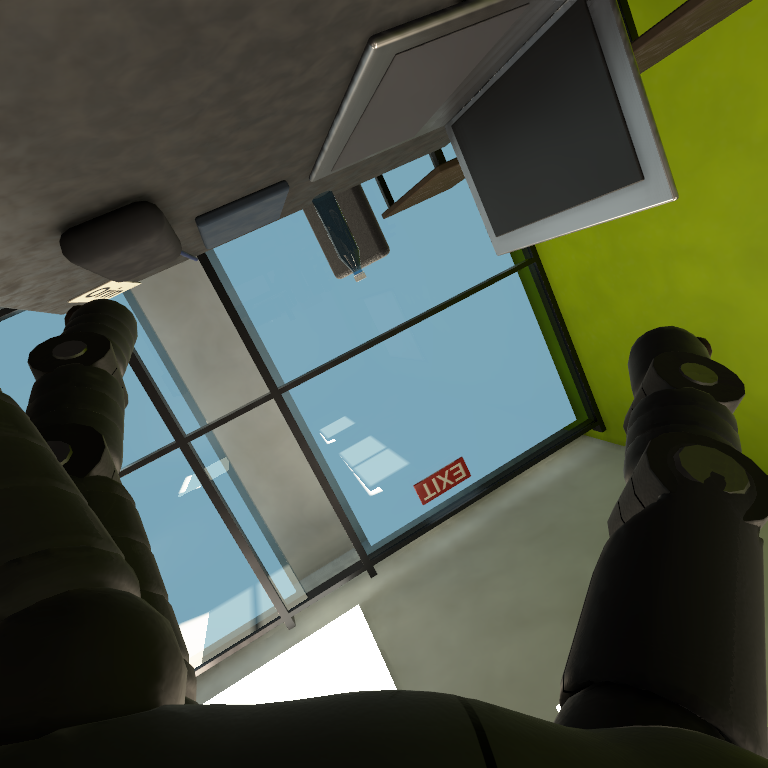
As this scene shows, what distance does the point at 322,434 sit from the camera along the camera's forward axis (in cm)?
397.1

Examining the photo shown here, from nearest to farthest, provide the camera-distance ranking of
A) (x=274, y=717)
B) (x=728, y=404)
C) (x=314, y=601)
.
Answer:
(x=274, y=717) < (x=728, y=404) < (x=314, y=601)

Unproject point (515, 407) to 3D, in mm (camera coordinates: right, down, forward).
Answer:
(1169, 209, 4435)

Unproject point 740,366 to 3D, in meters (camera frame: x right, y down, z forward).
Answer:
(2.012, -0.099, 2.815)

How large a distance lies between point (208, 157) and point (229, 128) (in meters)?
0.084

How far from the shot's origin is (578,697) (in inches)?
2.50

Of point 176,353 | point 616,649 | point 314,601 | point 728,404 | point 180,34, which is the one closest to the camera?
point 616,649

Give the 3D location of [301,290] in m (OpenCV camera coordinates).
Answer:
(-0.633, -0.717, 3.825)

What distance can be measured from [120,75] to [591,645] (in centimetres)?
56.5

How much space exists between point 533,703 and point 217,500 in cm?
226.7

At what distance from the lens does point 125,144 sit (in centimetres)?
58.4

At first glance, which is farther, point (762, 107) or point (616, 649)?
point (762, 107)

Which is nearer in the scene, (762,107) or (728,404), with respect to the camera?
(728,404)

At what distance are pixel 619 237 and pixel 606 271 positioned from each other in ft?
0.963

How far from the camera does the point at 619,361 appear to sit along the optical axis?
3.722m

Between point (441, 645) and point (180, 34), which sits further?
point (441, 645)

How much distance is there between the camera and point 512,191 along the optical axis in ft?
3.558

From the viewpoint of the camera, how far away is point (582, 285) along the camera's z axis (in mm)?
3680

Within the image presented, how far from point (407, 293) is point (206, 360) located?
69.16 inches

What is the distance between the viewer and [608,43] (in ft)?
2.390

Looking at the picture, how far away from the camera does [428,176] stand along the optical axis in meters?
2.282

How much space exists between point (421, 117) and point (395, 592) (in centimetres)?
345.0

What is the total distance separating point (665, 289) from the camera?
9.916 feet
